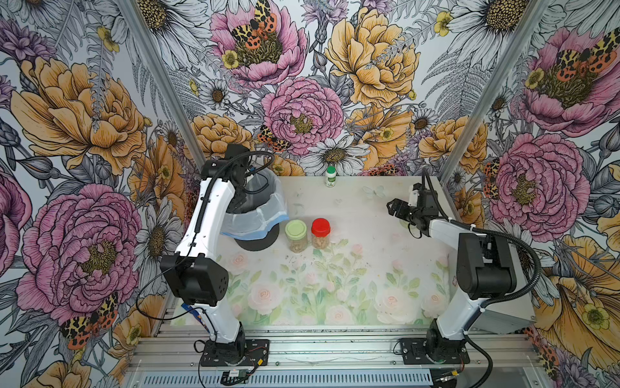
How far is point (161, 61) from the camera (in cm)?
84.7
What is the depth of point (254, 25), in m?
0.777
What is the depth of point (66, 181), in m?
0.553
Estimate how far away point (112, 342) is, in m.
0.675
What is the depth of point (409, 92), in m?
0.941
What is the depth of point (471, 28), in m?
0.789
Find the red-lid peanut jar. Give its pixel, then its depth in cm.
(320, 227), 92.8 cm
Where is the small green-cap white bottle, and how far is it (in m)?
(331, 172), 1.133 m
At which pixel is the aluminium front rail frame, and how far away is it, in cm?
(297, 360), 74.5 cm
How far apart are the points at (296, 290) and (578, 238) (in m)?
0.820
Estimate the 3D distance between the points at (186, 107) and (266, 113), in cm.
31.9
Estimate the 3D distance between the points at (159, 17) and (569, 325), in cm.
147.3
